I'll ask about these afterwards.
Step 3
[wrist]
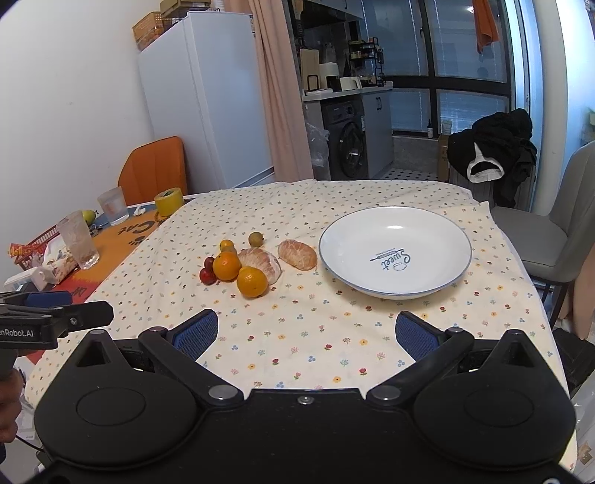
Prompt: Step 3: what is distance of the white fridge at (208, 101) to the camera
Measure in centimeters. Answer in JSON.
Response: {"estimate_cm": 100.1}

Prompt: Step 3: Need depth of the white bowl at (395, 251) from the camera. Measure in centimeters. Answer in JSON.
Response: {"estimate_cm": 39.0}

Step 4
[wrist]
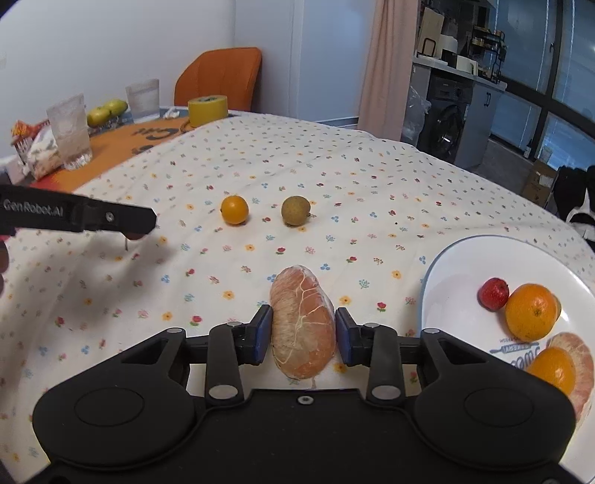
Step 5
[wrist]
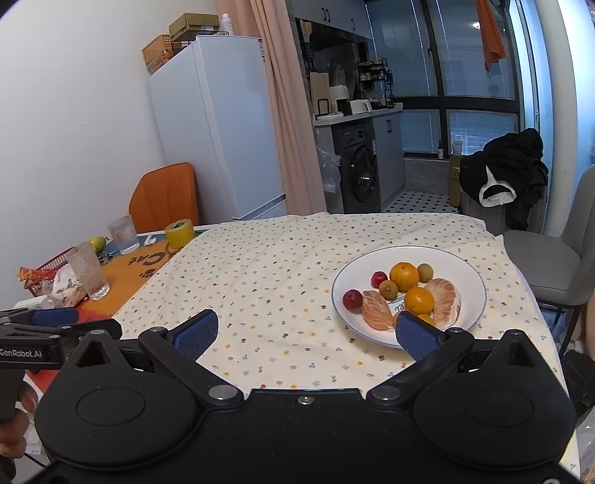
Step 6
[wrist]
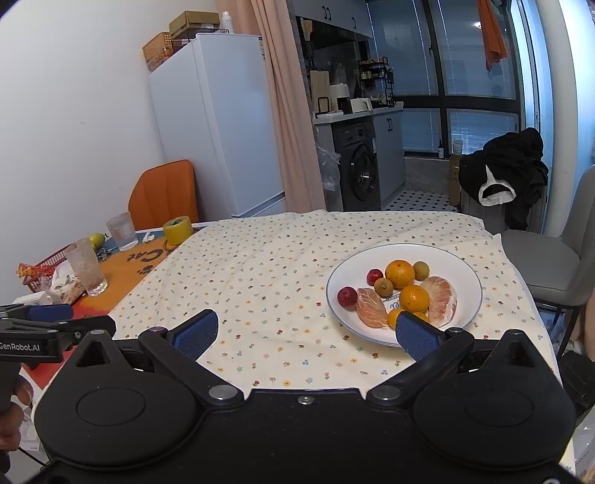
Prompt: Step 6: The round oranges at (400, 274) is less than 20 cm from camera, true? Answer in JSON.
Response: {"estimate": false}

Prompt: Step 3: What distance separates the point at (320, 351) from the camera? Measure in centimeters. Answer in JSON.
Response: {"estimate_cm": 27.0}

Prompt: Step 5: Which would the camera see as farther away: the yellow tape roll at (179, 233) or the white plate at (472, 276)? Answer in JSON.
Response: {"estimate": "yellow tape roll"}

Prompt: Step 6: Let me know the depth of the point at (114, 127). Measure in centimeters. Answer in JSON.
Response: {"estimate_cm": 110.7}

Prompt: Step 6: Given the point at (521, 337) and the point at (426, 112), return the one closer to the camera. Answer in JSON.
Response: {"estimate": "point at (521, 337)"}

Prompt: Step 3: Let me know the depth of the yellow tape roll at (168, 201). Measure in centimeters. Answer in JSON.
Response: {"estimate_cm": 66.1}

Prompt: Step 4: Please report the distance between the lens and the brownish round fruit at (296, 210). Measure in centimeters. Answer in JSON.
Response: {"estimate_cm": 23.6}

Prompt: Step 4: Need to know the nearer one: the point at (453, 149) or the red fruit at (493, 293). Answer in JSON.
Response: {"estimate": "red fruit at (493, 293)"}

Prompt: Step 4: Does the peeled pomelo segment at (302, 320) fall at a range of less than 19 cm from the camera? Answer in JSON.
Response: {"estimate": true}

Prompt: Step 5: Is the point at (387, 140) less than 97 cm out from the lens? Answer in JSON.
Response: {"estimate": false}

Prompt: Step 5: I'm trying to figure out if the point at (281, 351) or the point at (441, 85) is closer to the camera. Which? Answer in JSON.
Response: {"estimate": "point at (281, 351)"}

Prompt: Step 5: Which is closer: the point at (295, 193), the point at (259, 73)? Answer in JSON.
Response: {"estimate": "point at (259, 73)"}

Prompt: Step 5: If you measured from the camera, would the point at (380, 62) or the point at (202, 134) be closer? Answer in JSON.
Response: {"estimate": "point at (202, 134)"}

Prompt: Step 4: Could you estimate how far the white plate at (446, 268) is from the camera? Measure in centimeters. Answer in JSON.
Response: {"estimate_cm": 16.9}

